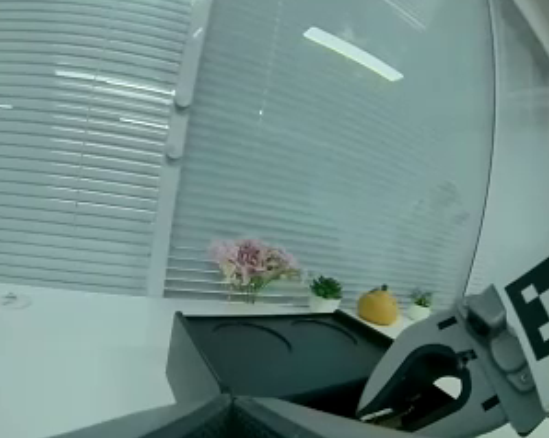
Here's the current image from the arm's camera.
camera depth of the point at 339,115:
64 cm.
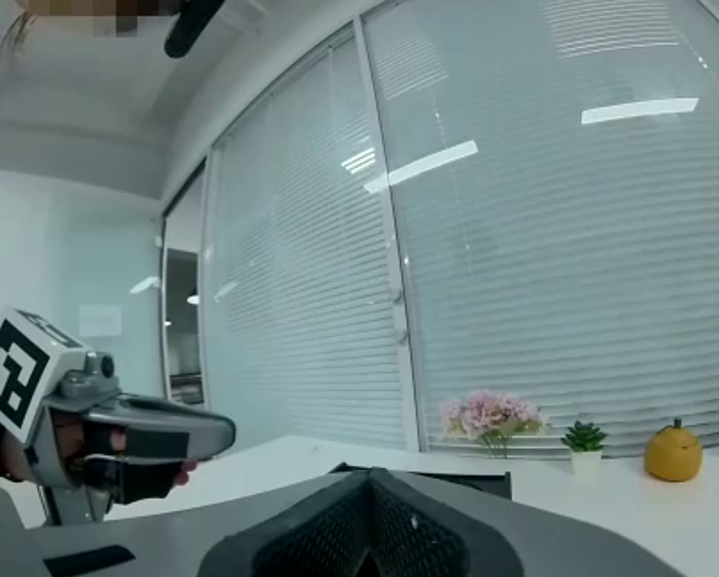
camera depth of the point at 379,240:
69 cm.
